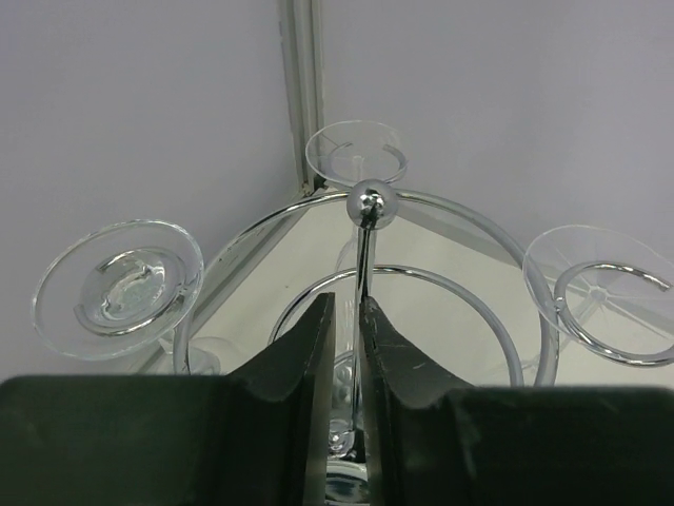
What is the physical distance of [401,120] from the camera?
46.8cm

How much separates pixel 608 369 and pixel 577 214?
157mm

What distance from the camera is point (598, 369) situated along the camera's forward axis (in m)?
0.398

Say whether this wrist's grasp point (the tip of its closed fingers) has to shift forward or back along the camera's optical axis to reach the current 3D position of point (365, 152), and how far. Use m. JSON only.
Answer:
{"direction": "forward", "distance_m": 0.093}

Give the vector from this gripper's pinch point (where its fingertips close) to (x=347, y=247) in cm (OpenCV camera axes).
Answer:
(0.4, -2.7, 33.3)

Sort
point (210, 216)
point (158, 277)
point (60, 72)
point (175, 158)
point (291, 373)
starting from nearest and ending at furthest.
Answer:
point (291, 373) < point (158, 277) < point (60, 72) < point (175, 158) < point (210, 216)

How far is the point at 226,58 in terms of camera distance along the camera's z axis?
38.6 cm

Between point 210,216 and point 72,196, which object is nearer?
point 72,196

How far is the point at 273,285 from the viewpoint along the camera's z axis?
18.13 inches

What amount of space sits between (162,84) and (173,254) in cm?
22.2

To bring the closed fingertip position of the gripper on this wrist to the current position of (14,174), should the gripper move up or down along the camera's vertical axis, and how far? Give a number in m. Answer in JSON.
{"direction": "up", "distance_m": 0.072}

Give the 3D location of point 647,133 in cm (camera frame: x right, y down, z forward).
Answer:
(25.6, -10.1, 34.1)

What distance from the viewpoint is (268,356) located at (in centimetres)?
9.0

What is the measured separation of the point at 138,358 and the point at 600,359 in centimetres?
46.3

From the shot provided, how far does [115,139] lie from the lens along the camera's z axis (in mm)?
323

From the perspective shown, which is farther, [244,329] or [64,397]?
[244,329]

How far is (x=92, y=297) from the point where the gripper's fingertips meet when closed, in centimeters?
11.2

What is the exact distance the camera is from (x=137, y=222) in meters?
0.190

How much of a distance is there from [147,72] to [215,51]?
74 mm

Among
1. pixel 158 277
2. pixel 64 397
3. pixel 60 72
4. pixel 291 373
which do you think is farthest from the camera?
pixel 60 72

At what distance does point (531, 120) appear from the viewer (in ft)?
1.270

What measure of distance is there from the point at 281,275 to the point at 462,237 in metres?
0.225

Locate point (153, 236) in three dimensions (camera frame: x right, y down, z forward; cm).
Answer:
(-8.7, -0.8, 18.8)

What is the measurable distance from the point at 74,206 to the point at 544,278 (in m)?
0.330

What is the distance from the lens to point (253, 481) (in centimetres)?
4.0

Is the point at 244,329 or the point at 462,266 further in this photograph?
the point at 462,266

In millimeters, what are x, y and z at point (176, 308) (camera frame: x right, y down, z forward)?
(-69, 23, 171)
